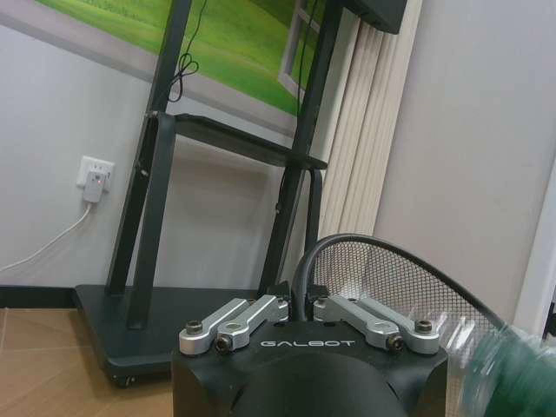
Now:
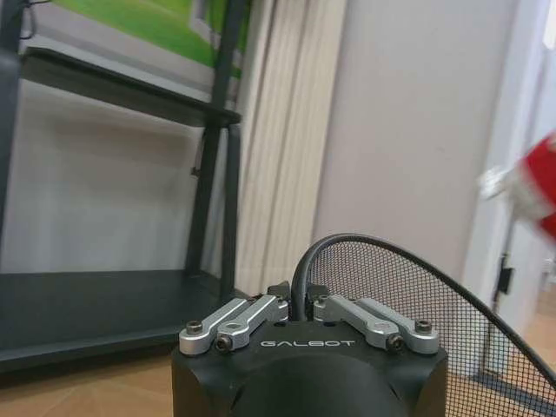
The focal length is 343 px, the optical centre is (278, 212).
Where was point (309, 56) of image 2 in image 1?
[376, 107]
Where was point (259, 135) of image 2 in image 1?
[331, 176]
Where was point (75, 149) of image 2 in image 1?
[182, 183]
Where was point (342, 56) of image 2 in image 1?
[403, 107]
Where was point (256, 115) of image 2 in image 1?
[330, 158]
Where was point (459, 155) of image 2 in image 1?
[514, 208]
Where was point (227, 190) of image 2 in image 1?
[310, 227]
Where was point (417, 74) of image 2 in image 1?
[475, 131]
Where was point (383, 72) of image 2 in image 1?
[442, 126]
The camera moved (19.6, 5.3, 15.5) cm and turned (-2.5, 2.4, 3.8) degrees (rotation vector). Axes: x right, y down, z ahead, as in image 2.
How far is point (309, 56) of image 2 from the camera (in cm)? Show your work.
Same point in image 1: (376, 107)
Lens distortion: small
Without the rotation = (376, 107) rotated by (2.5, -2.4, -3.8) degrees = (354, 86)
Parallax in x = 354 − 309 = 45 px
Pixels from centre = 354 − 278 = 76 px
Depth = (focal length × move right − pixels from centre × move ahead) / parallax = (343 × 19.6 − 76 × 15.5) / 45 = (6722.8 − 1178) / 45 = 5544.8 / 45 = 123.2 cm
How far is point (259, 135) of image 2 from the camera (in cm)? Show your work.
Same point in image 1: (331, 176)
Lens distortion: small
Without the rotation = (331, 176) rotated by (2.5, -2.4, -3.8) degrees = (314, 158)
Parallax in x = 314 − 259 = 55 px
Pixels from centre = 314 − 278 = 36 px
Depth = (focal length × move right − pixels from centre × move ahead) / parallax = (343 × 19.6 − 36 × 15.5) / 55 = (6722.8 − 558) / 55 = 6164.8 / 55 = 112.1 cm
